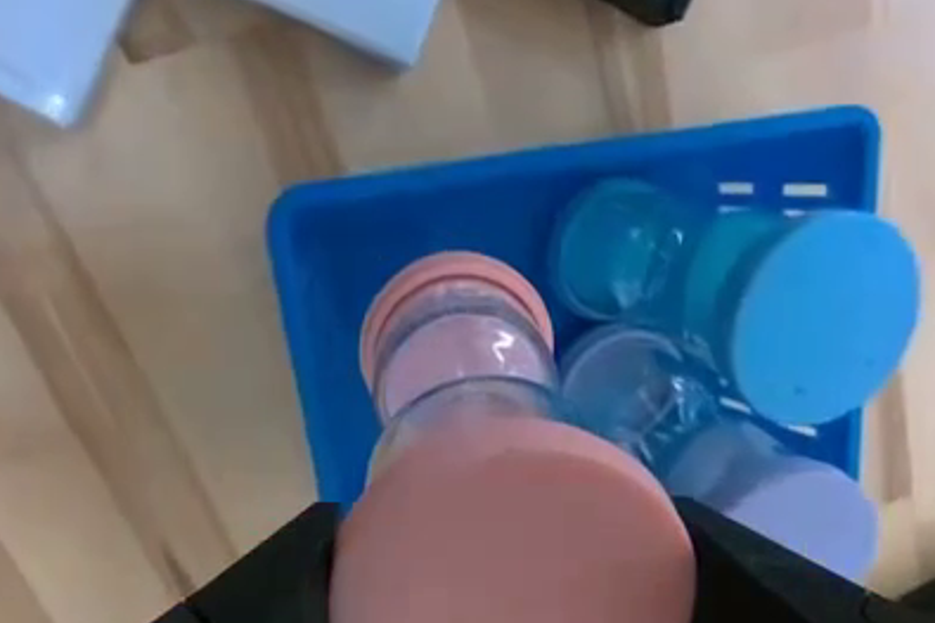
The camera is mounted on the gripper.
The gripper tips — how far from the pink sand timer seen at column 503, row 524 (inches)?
About 0.9 inches straight-line.
